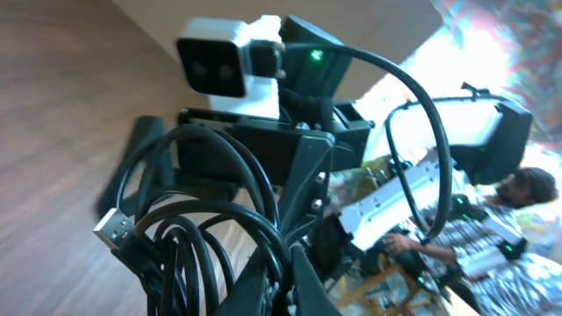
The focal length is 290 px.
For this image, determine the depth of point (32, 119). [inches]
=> 14.2 in
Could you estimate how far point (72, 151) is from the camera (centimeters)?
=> 37.7 cm
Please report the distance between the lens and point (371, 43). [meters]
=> 0.853 m
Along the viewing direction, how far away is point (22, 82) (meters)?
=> 0.389 m
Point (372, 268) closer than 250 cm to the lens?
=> yes
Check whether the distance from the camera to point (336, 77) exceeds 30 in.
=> no
